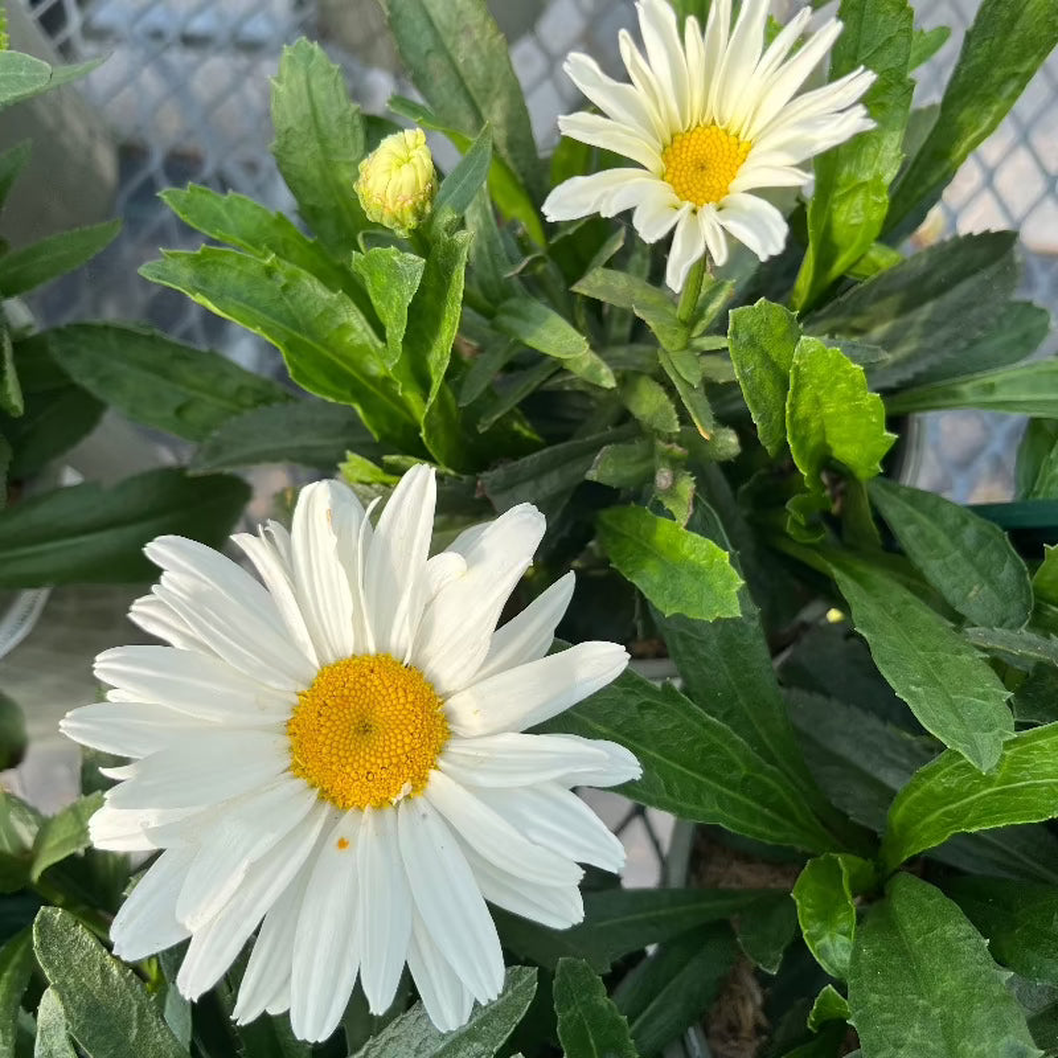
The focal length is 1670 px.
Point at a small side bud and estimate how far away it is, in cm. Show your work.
Location: (398, 181)
Endpoints: (392, 229), (406, 128)
Size in the image = √((406 - 392)² + (229 - 128)²) = 102 px
Actual size ≈ 1.6 cm
Distance from the camera = focal length × actual size / size in the image = 1670 × 1.6 / 102 = 26.2 cm
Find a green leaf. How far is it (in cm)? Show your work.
Location: (696, 765)
Endpoints: (590, 698), (833, 847)
Size in the image = √((833 - 590)² + (847 - 698)²) = 285 px
Actual size ≈ 4.8 cm
Distance from the camera = focal length × actual size / size in the image = 1670 × 4.8 / 285 = 28.1 cm
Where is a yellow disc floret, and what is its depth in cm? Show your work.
Location: (366, 732)
Endpoints: (295, 774), (434, 691)
Size in the image = √((434 - 295)² + (774 - 691)²) = 162 px
Actual size ≈ 2.5 cm
Distance from the camera = focal length × actual size / size in the image = 1670 × 2.5 / 162 = 25.8 cm
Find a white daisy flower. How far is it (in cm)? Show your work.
Location: (352, 759)
Endpoints: (193, 997), (523, 505)
Size in the image = √((523 - 193)² + (997 - 505)²) = 592 px
Actual size ≈ 9.0 cm
Distance from the camera = focal length × actual size / size in the image = 1670 × 9.0 / 592 = 25.4 cm
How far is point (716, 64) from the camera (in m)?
0.276
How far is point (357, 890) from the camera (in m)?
0.253
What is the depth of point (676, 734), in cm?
28.1
